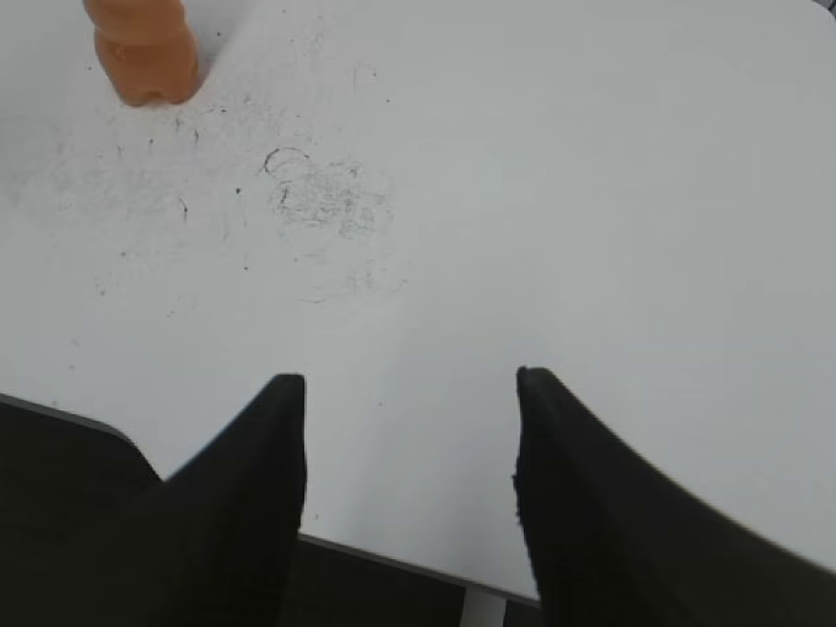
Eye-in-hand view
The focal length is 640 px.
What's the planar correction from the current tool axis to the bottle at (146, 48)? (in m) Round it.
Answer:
Left: 0.15m; up: 0.04m.
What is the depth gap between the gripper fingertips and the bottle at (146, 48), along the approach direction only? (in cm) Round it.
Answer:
32cm.
